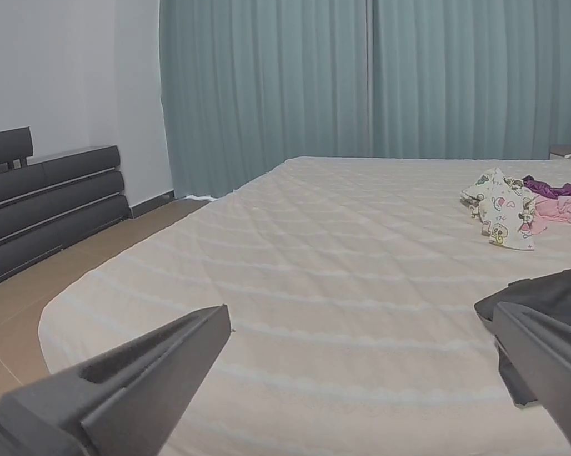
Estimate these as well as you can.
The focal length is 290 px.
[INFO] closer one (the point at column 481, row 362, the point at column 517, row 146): point at column 481, row 362
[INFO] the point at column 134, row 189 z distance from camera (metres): 2.15
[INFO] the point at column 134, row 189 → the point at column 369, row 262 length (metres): 2.11
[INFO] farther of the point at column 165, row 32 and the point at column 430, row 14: point at column 165, row 32
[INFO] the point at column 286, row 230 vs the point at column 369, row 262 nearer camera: point at column 369, row 262
